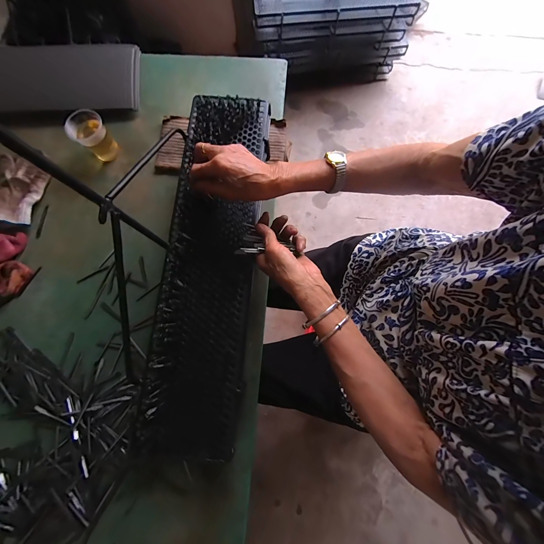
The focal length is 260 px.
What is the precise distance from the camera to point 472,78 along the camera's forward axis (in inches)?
54.38

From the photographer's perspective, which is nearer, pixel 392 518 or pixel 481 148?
pixel 481 148

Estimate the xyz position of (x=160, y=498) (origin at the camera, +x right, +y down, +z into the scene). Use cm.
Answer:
(-17.7, 35.8, 40.8)

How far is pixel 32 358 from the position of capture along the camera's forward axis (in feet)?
1.481

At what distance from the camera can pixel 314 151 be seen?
127.8 cm

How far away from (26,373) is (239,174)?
49.8 centimetres

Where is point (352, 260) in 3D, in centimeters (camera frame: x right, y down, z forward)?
(15.9, -2.3, 50.8)

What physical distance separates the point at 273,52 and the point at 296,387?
1345mm

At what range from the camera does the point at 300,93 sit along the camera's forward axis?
52.09 inches

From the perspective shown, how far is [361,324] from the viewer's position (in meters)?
0.431

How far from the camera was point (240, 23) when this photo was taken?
48.21 inches

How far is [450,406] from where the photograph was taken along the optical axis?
260mm

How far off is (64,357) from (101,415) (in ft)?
0.398

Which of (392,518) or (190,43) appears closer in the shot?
(392,518)

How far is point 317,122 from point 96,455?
4.758 ft

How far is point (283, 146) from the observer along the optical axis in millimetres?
539

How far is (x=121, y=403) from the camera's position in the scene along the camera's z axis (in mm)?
438

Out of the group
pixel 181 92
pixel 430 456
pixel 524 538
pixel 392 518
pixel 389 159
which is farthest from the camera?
pixel 392 518

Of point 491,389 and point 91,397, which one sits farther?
point 91,397

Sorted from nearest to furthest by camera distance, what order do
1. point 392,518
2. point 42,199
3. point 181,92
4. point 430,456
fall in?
point 430,456
point 42,199
point 181,92
point 392,518

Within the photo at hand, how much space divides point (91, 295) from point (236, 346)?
29.8 centimetres

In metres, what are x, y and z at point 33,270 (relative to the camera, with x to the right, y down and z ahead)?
(-0.455, -0.004, 0.492)

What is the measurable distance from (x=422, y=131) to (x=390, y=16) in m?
0.479
